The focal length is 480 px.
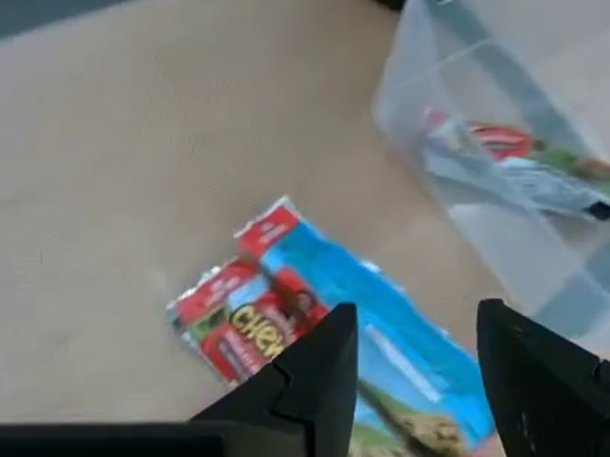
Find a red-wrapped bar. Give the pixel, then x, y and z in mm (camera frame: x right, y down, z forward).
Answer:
(241, 324), at (-24, 37, 187)

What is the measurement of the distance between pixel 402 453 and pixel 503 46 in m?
0.247

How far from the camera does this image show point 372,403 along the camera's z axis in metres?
0.186

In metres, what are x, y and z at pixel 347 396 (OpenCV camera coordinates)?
(0.008, 0.030, 0.086)

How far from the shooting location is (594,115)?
0.935ft

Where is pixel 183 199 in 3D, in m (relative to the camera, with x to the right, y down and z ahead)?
(-0.052, -0.013, 0.217)

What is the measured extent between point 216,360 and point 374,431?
6.6cm

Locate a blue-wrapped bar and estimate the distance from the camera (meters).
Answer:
(396,360), 0.186 meters

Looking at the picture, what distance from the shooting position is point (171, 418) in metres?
0.186

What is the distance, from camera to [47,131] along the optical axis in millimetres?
217

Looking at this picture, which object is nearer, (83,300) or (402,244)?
(83,300)

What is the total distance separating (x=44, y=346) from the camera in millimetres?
188

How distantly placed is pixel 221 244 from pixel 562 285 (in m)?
0.174

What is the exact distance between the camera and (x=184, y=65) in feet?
0.790

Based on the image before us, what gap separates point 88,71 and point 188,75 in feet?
0.140

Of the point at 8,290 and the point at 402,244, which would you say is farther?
the point at 402,244

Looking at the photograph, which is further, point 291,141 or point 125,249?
point 291,141

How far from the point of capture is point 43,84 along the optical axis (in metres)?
0.224

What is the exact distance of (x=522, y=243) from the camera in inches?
9.47
